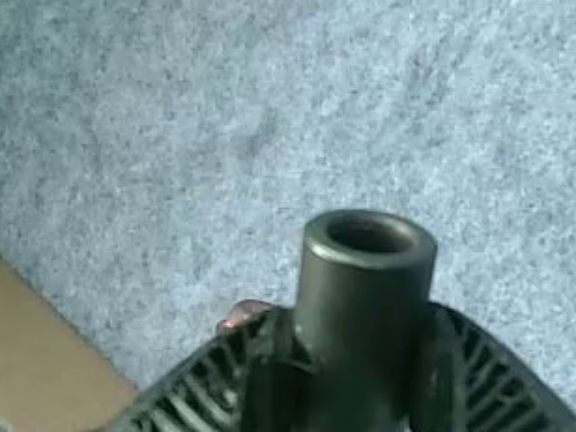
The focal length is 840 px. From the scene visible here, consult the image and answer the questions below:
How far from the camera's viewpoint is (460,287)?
0.203 meters

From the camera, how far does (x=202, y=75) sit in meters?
0.258

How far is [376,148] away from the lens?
0.722ft

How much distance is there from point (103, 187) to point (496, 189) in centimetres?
13.5

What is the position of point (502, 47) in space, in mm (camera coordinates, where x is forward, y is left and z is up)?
(201, -52, 41)

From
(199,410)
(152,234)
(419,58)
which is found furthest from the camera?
(152,234)

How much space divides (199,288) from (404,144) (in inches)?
3.05

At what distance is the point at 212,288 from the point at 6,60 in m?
0.127

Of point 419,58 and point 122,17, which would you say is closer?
point 419,58

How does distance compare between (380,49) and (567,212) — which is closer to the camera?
(567,212)

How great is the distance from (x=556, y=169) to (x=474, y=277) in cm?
3.3

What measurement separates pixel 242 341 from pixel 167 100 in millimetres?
162

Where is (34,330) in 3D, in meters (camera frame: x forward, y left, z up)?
(0.270, 0.076, -0.034)

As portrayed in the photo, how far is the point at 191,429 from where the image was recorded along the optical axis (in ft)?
0.324

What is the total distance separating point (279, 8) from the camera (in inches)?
9.58

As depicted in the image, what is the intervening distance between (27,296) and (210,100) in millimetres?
91

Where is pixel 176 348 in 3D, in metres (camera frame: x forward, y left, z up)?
(0.255, 0.032, -0.039)

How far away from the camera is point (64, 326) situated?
27.9cm

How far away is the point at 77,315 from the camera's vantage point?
0.282m

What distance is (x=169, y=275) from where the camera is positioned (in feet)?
0.852

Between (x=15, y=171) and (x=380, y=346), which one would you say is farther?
(x=15, y=171)

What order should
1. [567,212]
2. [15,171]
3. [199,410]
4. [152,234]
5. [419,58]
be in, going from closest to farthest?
[199,410], [567,212], [419,58], [152,234], [15,171]

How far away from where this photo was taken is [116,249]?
274mm
